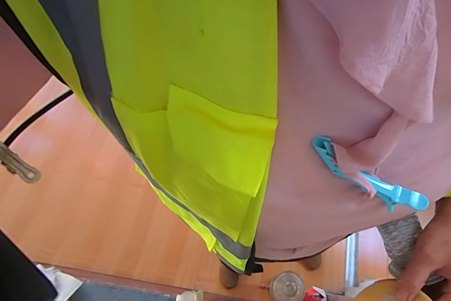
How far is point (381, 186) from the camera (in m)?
0.212
